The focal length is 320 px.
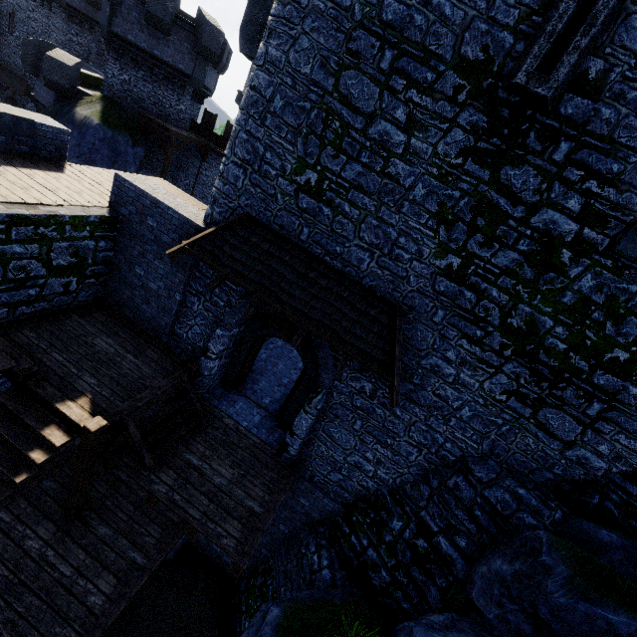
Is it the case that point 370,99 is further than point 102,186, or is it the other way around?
point 102,186

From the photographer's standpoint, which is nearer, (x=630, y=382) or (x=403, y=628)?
(x=630, y=382)

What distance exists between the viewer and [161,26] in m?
19.0

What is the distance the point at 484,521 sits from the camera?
276 inches

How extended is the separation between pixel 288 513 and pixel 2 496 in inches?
271

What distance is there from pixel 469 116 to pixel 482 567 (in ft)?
28.6

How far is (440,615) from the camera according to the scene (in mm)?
6672

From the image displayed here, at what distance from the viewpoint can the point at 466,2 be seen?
17.6 feet

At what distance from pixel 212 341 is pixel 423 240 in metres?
6.00

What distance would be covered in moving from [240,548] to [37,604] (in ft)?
13.4

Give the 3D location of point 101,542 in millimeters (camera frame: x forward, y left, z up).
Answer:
(7625, 5206, -5373)

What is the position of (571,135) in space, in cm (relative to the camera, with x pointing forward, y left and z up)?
(538, -428, 308)

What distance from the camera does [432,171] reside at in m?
6.19

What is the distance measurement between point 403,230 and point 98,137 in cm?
2144

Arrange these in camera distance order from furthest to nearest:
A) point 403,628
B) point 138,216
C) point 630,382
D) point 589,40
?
1. point 138,216
2. point 403,628
3. point 630,382
4. point 589,40

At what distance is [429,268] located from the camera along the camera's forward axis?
668cm

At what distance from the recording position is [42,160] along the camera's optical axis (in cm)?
940

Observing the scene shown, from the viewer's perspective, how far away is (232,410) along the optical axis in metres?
9.80

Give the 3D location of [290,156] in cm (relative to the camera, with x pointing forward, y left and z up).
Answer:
(699, 62, 355)

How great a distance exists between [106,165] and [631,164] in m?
24.1

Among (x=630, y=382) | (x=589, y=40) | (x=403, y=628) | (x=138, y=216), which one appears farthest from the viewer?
(x=138, y=216)

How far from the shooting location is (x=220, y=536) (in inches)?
267

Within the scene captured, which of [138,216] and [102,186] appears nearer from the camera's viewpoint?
[138,216]
